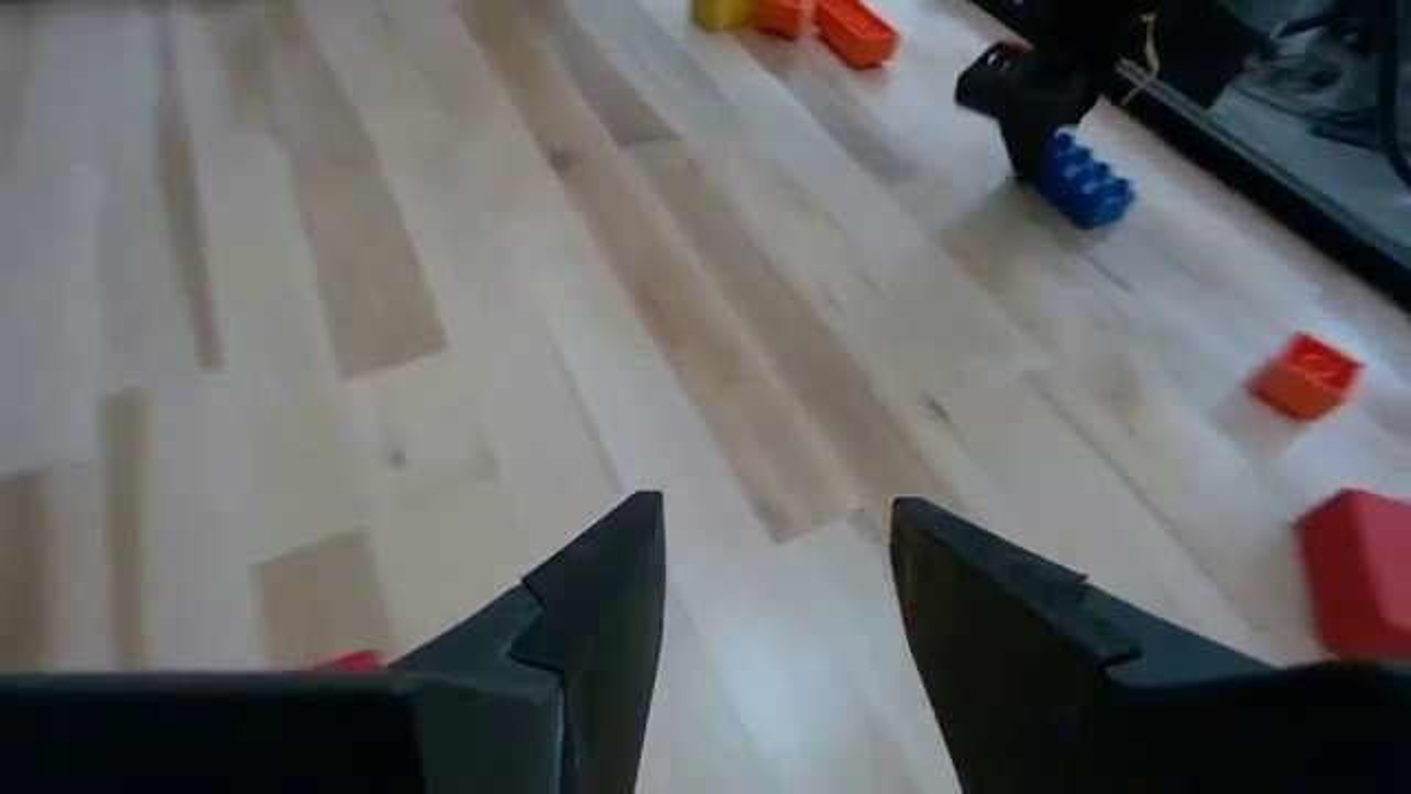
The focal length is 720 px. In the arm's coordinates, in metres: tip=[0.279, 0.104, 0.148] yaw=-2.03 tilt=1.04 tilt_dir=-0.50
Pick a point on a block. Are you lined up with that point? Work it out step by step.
Block: at (1306, 382)
Going straight down, the gripper lands at: (719, 758)
Offset right in the picture ≈ 0.276 m
Offset up in the picture ≈ 0.162 m
Picture right, in the arm's axes = (cos(yaw), sin(yaw)) = (cos(-2.03), sin(-2.03)) = (-0.443, -0.896)
Picture up, in the arm's axes = (-sin(yaw), cos(yaw)) = (0.896, -0.443)
Move = offset right · picture right + offset up · picture up = 0.276 · (-0.443, -0.896) + 0.162 · (0.896, -0.443) = (0.023, -0.319) m
Goal = tip + move = (0.279, 0.104) + (0.023, -0.319) = (0.302, -0.215) m
Distance to move = √(0.023² + (-0.319)²) = 0.320 m
Lined up (within 0.02 m)? 0.320 ≥ 0.02, so no
